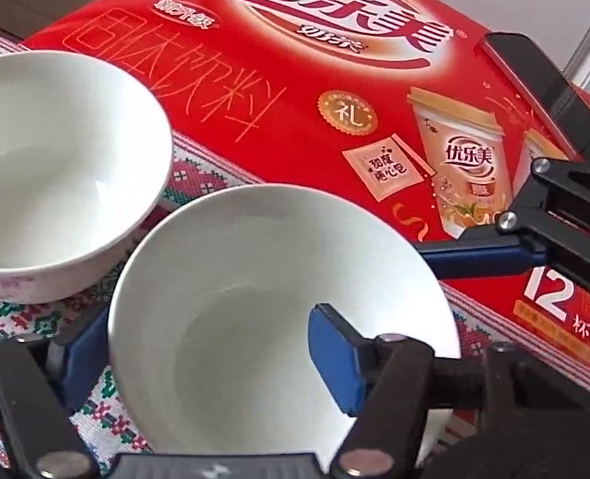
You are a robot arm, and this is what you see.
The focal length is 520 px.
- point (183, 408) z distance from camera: 0.16 meters
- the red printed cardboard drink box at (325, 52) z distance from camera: 0.35 meters
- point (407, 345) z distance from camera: 0.11 meters
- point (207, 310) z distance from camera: 0.18 meters
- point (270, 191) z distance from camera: 0.18 meters
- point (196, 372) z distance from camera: 0.17 meters
